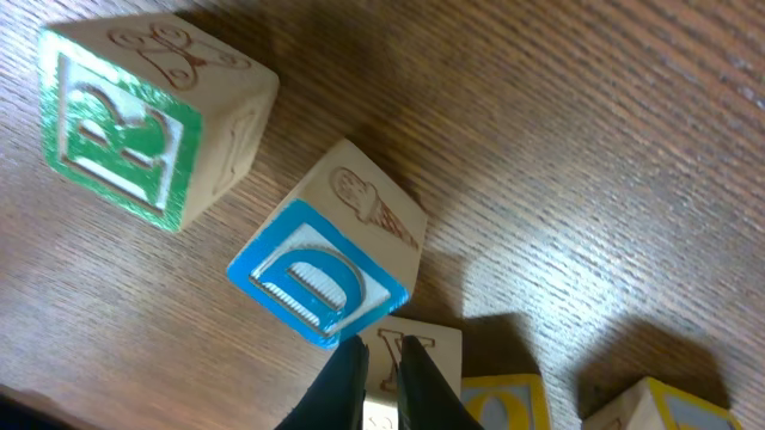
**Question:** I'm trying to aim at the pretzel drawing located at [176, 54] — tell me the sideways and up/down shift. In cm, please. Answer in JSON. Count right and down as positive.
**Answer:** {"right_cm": -3.9, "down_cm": -6.8}

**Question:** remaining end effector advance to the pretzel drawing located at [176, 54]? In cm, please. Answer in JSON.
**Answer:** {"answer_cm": 0.7}

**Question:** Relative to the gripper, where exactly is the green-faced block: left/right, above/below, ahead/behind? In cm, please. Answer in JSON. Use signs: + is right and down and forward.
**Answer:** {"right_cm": -3.7, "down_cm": -6.2, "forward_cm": -0.6}

